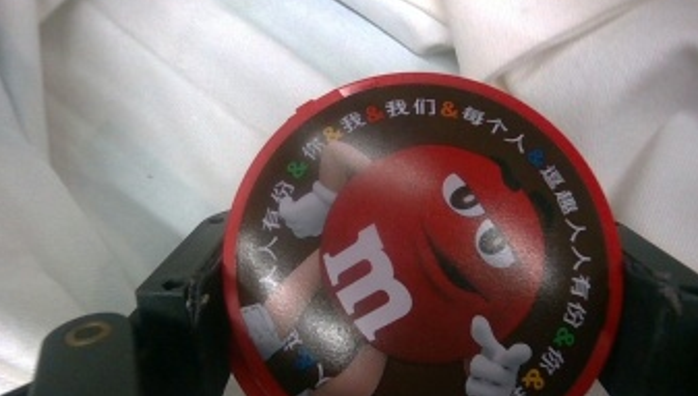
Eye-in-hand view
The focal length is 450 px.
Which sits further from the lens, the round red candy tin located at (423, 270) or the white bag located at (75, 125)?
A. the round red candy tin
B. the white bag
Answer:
B.
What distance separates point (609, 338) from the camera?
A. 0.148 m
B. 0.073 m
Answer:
B.
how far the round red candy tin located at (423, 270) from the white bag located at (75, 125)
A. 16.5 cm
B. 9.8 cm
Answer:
A.
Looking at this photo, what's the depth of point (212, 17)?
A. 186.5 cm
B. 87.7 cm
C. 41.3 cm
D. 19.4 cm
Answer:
D.
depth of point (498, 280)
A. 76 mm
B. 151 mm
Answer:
A.
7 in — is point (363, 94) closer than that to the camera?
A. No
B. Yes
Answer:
B.
